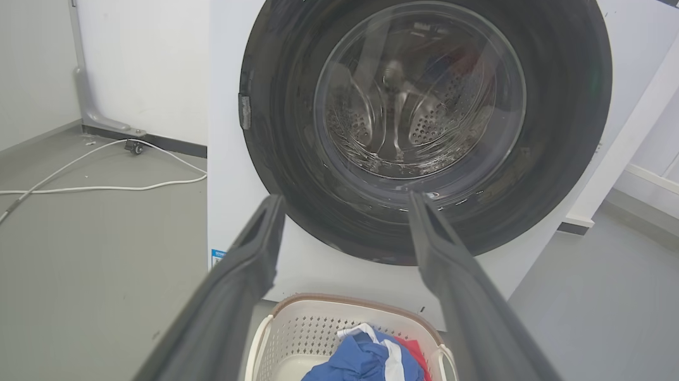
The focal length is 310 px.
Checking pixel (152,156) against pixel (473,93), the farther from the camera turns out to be pixel (152,156).
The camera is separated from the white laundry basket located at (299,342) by 592 millimetres.
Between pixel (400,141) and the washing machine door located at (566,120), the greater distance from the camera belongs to pixel (400,141).
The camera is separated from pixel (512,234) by 477 millimetres.
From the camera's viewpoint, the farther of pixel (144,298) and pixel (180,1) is pixel (180,1).
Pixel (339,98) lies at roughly 474 millimetres from the camera.
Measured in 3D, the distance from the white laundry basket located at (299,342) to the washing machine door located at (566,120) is 575 millimetres.
